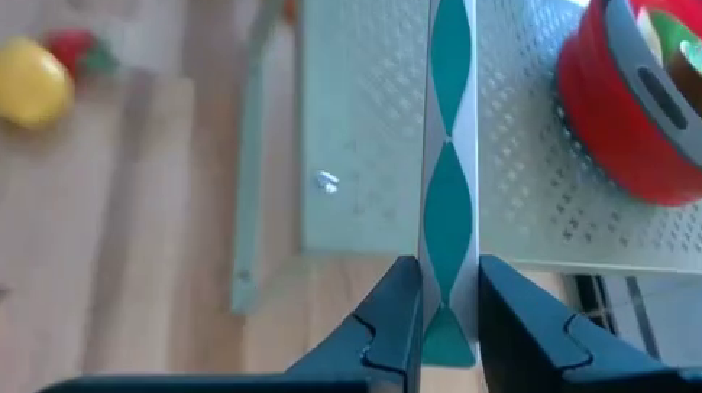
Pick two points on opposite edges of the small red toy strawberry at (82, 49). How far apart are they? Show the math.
Actual size ≈ 2.8 cm
Edges: (64, 66), (98, 36)
Size in the image = √((98 − 64)² + (66 − 36)²) = 45 px
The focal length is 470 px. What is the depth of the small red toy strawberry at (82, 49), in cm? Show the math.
Depth = focal length × actual size / size in the image = 470 × 2.8 / 45 = 29.2 cm
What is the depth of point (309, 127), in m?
0.203
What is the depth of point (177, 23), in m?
0.367
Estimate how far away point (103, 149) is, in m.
0.303
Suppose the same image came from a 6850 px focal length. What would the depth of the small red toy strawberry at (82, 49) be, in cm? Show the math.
Depth = focal length × actual size / size in the image = 6850 × 2.8 / 45 = 426.2 cm
